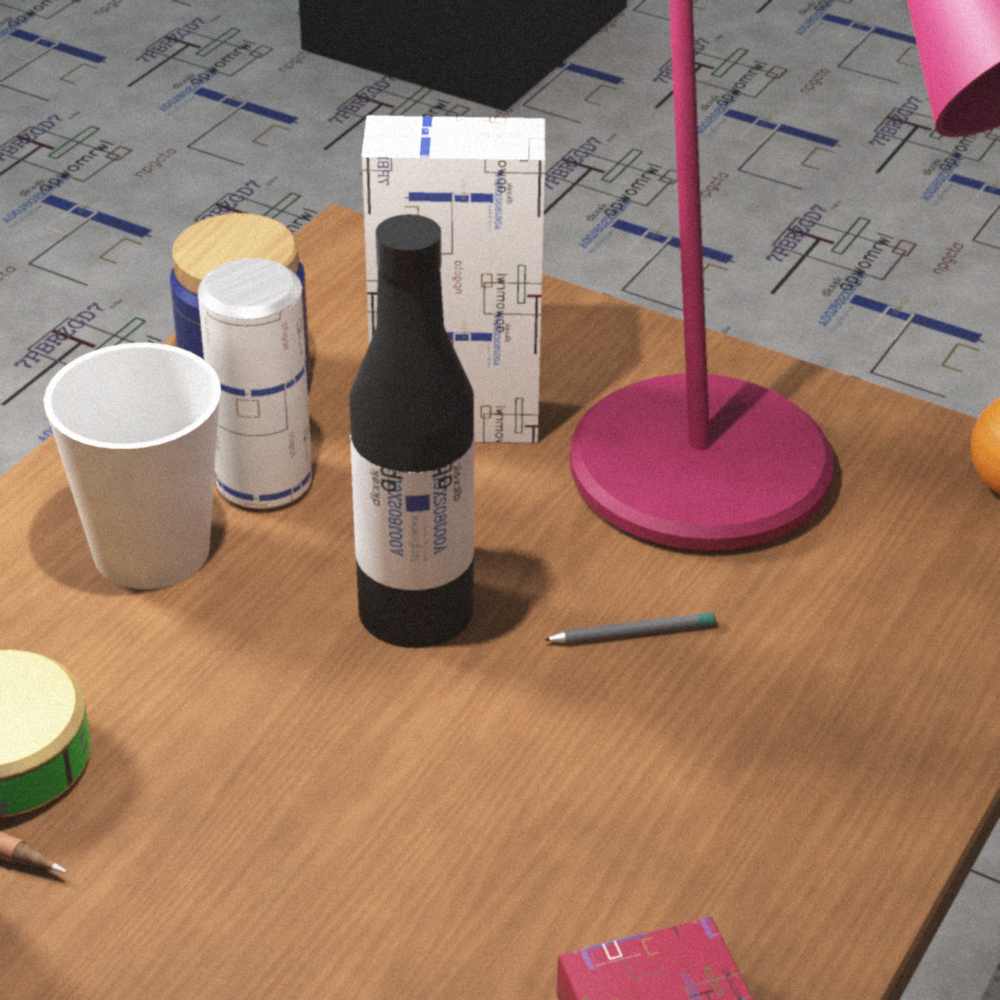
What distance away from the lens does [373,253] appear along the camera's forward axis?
1175mm

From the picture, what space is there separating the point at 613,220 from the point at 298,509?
160.4 centimetres

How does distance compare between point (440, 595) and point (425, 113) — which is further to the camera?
point (425, 113)

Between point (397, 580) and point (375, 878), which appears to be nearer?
point (375, 878)

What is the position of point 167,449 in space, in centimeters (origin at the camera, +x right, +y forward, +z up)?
(-16.4, 109.0, 2.5)

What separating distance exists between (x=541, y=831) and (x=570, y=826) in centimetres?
1.4

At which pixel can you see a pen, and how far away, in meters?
[634,628], 1.129 meters

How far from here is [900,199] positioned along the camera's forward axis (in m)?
2.80

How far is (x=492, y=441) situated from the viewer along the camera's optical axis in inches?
49.40

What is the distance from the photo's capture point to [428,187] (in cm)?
114.8

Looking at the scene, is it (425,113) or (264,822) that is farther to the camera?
(425,113)

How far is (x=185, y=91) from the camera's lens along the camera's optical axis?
117.78 inches

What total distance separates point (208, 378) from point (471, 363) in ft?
0.53

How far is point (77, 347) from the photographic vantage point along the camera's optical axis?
2.54 metres

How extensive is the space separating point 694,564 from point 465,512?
0.502 feet

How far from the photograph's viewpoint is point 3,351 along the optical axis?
8.294 feet

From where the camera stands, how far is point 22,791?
1023mm

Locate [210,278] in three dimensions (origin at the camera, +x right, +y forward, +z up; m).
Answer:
(-0.150, 1.143, 0.115)

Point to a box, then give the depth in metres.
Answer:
[479, 246], 1.171 metres
